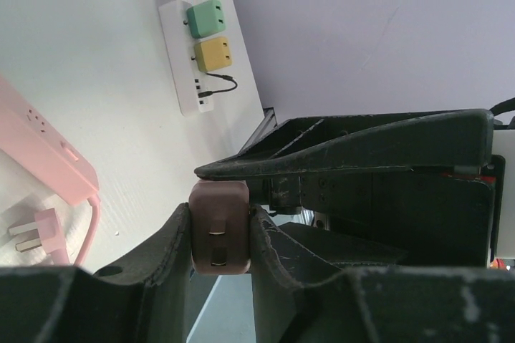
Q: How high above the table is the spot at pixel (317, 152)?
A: About 243 mm.
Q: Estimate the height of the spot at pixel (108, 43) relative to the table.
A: About 0 mm.
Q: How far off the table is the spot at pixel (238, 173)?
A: About 208 mm.
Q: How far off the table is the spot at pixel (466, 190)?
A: About 301 mm.
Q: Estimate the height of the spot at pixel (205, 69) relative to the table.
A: About 43 mm.
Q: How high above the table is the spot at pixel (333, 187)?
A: About 241 mm.
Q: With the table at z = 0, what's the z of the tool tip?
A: About 199 mm.
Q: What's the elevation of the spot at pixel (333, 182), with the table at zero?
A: About 241 mm.
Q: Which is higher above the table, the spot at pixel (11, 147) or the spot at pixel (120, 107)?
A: The spot at pixel (11, 147).
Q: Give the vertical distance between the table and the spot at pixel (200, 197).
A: About 200 mm.
